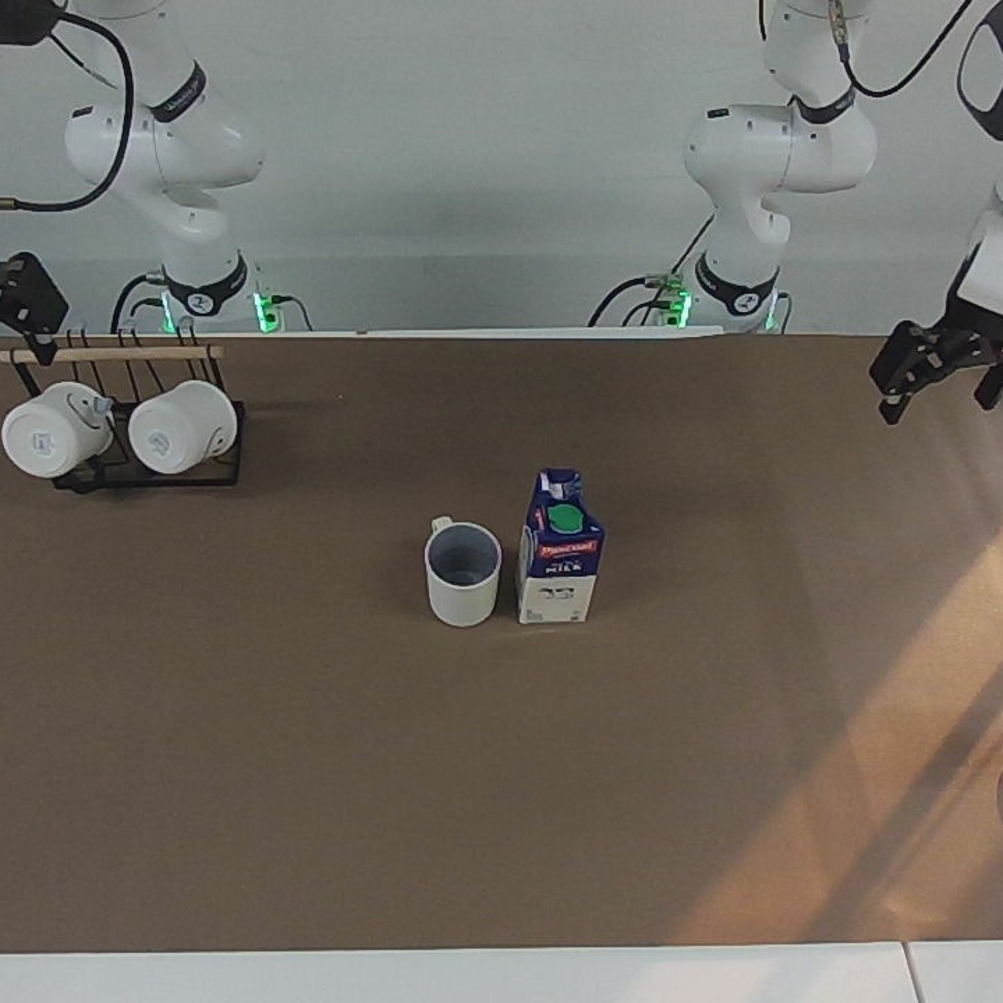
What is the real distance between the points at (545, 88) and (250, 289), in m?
0.702
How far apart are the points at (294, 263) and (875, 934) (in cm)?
164.0
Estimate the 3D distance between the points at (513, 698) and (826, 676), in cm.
34.8
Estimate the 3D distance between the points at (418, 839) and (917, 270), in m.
1.803
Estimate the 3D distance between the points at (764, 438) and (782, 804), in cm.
48.3
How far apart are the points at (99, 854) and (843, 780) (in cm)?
74.4
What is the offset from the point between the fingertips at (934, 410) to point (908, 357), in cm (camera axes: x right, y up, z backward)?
-6.4, 3.3, 8.4
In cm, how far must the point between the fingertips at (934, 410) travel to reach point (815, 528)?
32.2
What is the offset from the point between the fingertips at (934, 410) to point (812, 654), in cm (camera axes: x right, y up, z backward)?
-2.7, -25.2, -20.4
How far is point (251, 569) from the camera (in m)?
1.013
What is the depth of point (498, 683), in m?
0.934
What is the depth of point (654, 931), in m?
0.792
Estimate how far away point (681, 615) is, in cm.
99.1
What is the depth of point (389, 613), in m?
0.981
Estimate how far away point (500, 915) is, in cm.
79.9
